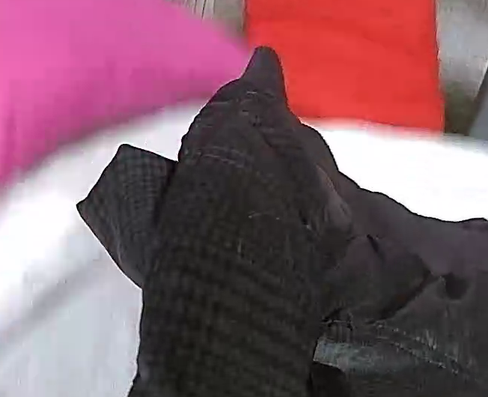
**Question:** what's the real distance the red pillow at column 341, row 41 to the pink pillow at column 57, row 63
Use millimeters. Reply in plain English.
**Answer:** Around 552 millimeters.

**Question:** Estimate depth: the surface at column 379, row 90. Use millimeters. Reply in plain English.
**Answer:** The surface at column 379, row 90 sits about 776 millimeters away.

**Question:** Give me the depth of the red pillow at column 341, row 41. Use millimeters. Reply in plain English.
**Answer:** It's 781 millimeters away.

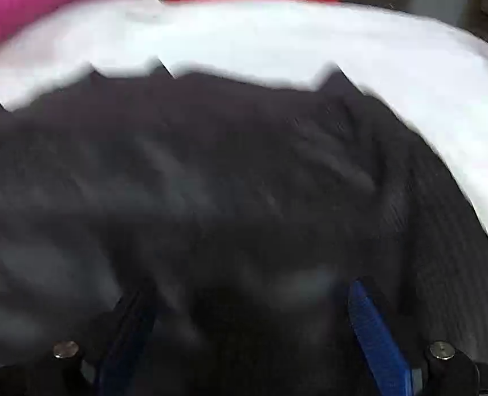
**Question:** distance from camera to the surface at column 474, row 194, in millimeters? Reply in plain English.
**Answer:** It's about 230 millimeters away.

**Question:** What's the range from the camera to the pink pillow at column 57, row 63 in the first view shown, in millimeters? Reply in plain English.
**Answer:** Somewhere near 379 millimeters.

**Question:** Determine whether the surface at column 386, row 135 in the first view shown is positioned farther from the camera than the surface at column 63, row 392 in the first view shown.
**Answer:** yes

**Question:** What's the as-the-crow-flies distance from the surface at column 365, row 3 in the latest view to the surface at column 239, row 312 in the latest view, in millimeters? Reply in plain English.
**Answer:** Best guess: 985 millimeters.

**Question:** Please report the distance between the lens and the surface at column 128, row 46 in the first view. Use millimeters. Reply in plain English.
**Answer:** It's about 427 millimeters away.

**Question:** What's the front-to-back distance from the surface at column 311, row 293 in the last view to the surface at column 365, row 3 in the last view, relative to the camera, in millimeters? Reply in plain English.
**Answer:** The surface at column 365, row 3 in the last view is 703 millimeters farther back.

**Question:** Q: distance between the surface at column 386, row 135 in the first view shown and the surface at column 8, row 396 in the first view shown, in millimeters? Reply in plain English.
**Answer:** Straight line: 636 millimeters.

